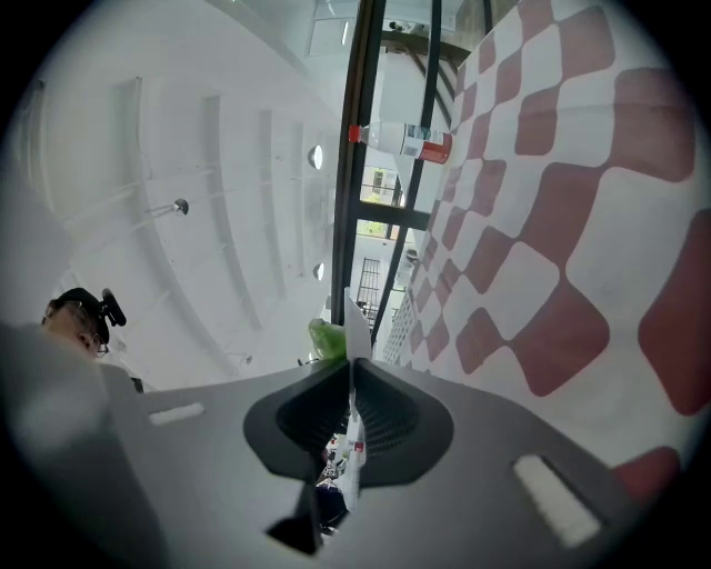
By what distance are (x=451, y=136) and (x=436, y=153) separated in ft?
0.174

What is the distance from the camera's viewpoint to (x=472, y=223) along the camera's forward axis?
24.1 cm

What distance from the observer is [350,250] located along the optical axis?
63.3 centimetres

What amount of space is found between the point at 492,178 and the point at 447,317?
0.800 ft

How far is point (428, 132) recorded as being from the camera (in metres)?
0.242

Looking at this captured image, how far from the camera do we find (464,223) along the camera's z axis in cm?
26.6

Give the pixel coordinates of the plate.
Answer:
(353, 323)

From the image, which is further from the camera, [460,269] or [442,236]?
[442,236]

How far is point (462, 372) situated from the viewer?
0.205 meters

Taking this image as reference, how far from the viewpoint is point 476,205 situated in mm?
232

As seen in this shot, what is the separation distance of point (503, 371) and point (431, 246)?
1.133 ft

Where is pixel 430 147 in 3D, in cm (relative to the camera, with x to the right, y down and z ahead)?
(13.5, -25.0, 25.3)

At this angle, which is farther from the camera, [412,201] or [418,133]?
[412,201]

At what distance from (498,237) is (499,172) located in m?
0.096

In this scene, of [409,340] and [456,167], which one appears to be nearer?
[456,167]

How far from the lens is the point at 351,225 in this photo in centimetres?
57.3

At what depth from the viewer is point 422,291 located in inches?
17.37

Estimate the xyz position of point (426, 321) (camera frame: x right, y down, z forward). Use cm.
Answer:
(16.2, 9.8, 38.2)
